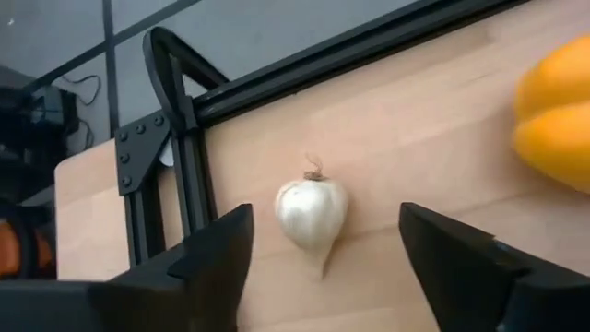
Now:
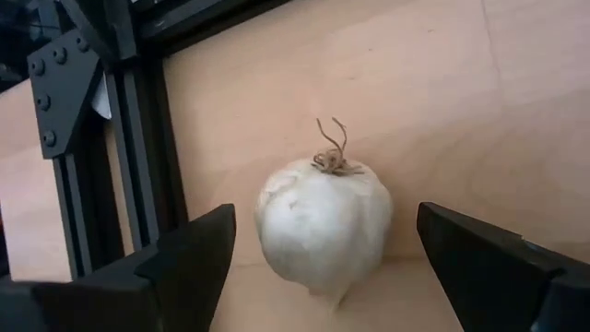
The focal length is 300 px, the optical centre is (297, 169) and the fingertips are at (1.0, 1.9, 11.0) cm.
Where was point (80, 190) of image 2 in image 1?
[144, 217]
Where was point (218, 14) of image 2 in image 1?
[244, 104]
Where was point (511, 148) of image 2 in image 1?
[405, 166]
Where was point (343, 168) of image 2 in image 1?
[320, 177]
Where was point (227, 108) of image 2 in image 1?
[248, 157]
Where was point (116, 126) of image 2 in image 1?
[177, 170]
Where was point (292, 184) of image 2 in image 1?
[294, 186]
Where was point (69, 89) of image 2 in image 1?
[143, 149]
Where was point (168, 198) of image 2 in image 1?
[209, 216]
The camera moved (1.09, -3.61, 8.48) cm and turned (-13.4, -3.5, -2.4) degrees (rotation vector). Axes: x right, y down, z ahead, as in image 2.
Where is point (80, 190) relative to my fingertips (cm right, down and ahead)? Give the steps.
Match in image 1: (144, 217)
Lens distortion: small
Without the rotation = (144, 217) rotated by (13.4, 3.5, 2.4) degrees = (167, 140)
Shift in x = 167 - 80 = 87 px
Pixels from centre = 167 - 297 = -130 px
Depth = (focal length × move right - pixels from centre × move ahead) / shift = (300 × 1.09 - (-130) × 8.48) / 87 = (327 - (-1102.4)) / 87 = 1429.4 / 87 = 16.4 cm
Right of the camera = (x - centre x) × depth / focal length = (80 - 297) × 16.4 / 300 = -11.9 cm
Down from the camera = (y - centre y) × depth / focal length = (190 - 169) × 16.4 / 300 = 1.1 cm
From the fingertips = (right, down, depth) - fingertips = (-11.9, 1.1, 16.4) - (1.0, 1.9, 11.0) = (-12.9, -0.8, 5.4) cm
Is that point where the fingertips would close? no
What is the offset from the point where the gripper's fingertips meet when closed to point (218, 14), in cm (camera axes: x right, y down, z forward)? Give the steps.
Match in image 1: (244, 104)
Lens distortion: small
Without the rotation = (244, 104) rotated by (13.4, 3.5, 2.4) degrees = (264, 24)
Shift in x = 264 - 218 = 46 px
Pixels from centre = 264 - 297 = -33 px
Depth = (focal length × move right - pixels from centre × move ahead) / shift = (300 × 1.09 - (-33) × 8.48) / 46 = (327 - (-279.84)) / 46 = 606.84 / 46 = 13.2 cm
Right of the camera = (x - centre x) × depth / focal length = (218 - 297) × 13.2 / 300 = -3.5 cm
Down from the camera = (y - centre y) × depth / focal length = (14 - 169) × 13.2 / 300 = -6.8 cm
From the fingertips = (right, down, depth) - fingertips = (-3.5, -6.8, 13.2) - (1.0, 1.9, 11.0) = (-4.5, -8.7, 2.2) cm
Is that point where the fingertips would close? no
